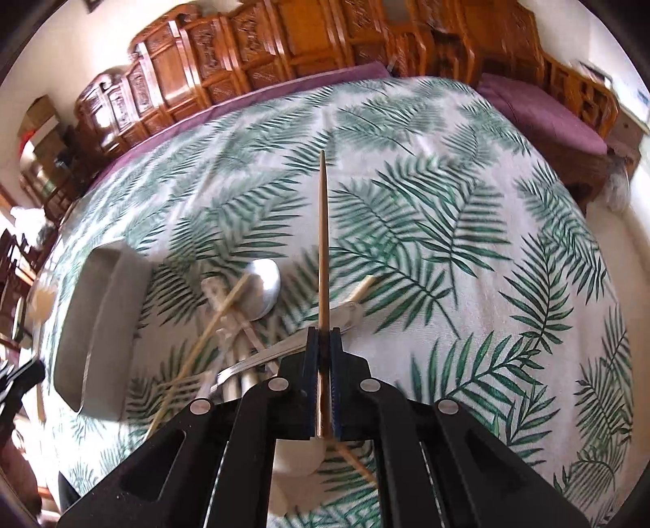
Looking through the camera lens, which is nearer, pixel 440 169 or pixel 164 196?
pixel 440 169

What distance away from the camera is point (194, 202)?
300mm

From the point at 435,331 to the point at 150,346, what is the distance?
25.9cm

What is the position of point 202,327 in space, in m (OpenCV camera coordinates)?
(-0.107, 0.047, 0.200)

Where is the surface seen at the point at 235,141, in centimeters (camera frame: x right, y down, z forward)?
(-15.0, -22.5, 36.6)

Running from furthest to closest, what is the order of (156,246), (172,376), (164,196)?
(164,196) > (156,246) > (172,376)

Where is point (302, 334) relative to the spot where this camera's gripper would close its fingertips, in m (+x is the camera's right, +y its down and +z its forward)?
(-0.016, 0.007, 0.045)

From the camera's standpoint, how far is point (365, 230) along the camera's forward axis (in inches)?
8.41

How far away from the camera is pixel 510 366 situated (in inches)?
5.16

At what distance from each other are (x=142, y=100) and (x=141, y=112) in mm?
81

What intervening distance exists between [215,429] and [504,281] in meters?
0.209

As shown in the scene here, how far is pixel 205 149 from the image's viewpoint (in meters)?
0.388

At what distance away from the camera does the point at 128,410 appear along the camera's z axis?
169 millimetres

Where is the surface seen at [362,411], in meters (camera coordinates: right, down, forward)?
(0.013, 0.045, 0.072)

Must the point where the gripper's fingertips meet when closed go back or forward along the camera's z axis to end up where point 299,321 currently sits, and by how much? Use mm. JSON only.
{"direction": "forward", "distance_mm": 56}

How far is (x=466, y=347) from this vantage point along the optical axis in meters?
0.148

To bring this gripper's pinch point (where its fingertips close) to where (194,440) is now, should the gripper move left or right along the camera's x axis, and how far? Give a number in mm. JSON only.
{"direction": "left", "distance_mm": 38}

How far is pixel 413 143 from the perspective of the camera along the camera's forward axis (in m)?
0.267

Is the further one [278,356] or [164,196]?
[164,196]

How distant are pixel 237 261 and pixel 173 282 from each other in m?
0.083

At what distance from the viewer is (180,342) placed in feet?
0.646

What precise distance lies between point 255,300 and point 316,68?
3.614 feet

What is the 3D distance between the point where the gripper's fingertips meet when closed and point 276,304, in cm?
7.8

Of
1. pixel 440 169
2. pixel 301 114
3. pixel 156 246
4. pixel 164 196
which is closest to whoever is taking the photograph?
pixel 440 169

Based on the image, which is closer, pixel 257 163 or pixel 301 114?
pixel 257 163

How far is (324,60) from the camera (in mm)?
783

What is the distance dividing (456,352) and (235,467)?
153 millimetres
